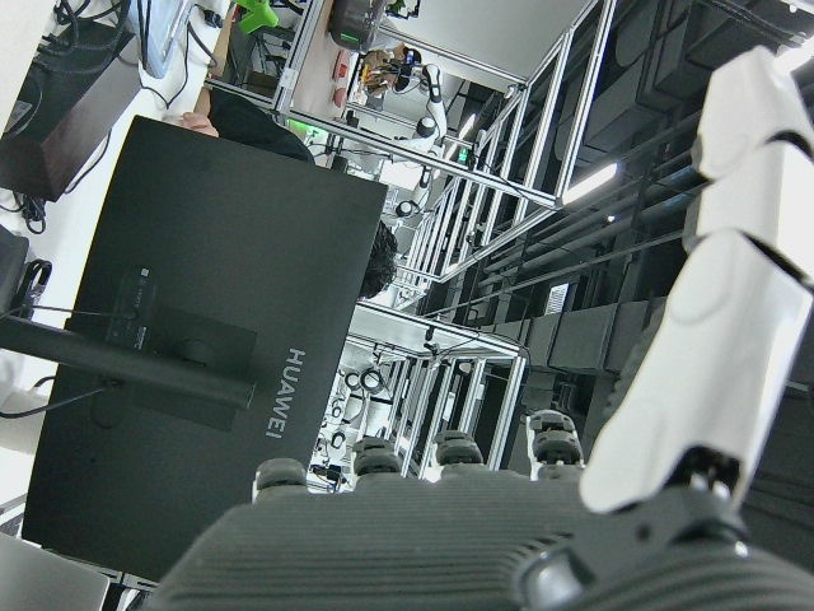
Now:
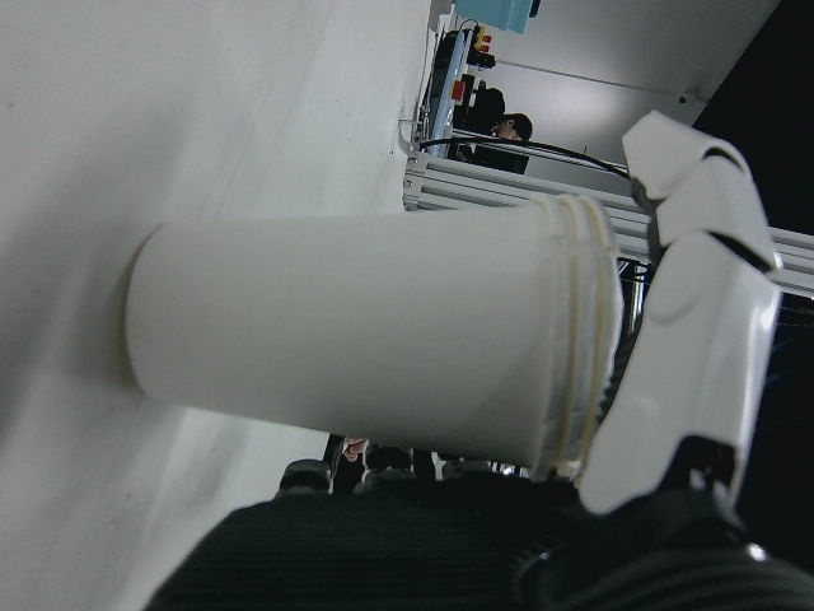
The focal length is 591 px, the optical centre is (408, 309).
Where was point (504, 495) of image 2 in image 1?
on the gripper
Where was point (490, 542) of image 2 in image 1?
on the gripper
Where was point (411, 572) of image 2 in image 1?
on the gripper
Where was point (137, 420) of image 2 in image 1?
out of view
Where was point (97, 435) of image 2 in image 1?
out of view
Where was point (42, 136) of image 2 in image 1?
out of view
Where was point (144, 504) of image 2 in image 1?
out of view
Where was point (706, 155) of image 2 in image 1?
on the gripper
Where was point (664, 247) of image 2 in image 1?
on the gripper
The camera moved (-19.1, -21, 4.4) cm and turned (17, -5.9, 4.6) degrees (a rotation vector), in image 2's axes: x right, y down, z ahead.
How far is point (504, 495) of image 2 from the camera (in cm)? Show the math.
Same point in image 1: it moves with the camera, so can't triangulate
Depth: about 11.0 cm
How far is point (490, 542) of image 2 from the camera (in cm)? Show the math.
Same point in image 1: it moves with the camera, so can't triangulate
Depth: about 8.9 cm
